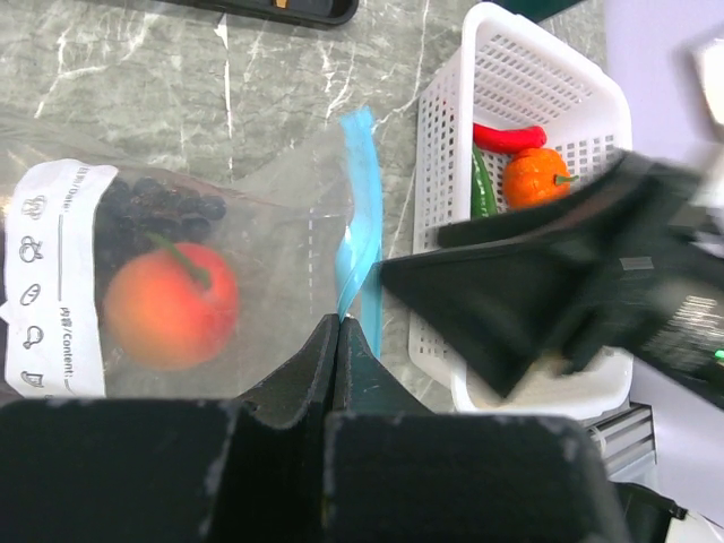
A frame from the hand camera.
Prompt: In terms of distance from the camera, does the surface at (283,384) exceed the surface at (98,43)?
Options: No | Yes
Response: No

Prompt: From this vantage point, how far off is the surface at (516,76)?
Options: 0.203 m | 0.043 m | 0.442 m | 0.093 m
Response: 0.442 m

Prompt: Checking: how far is the surface at (603,396) from my camera right now?
Options: 0.437 m | 1.642 m | 1.057 m | 0.680 m
Response: 0.437 m

Prompt: Work out how far the surface at (680,421) is from the camera's viewpoint.
Options: 0.665 m | 1.286 m
Response: 0.665 m

Prompt: which one closer to camera, the surface at (520,37) or the surface at (160,301)?
Options: the surface at (520,37) | the surface at (160,301)
Response: the surface at (160,301)

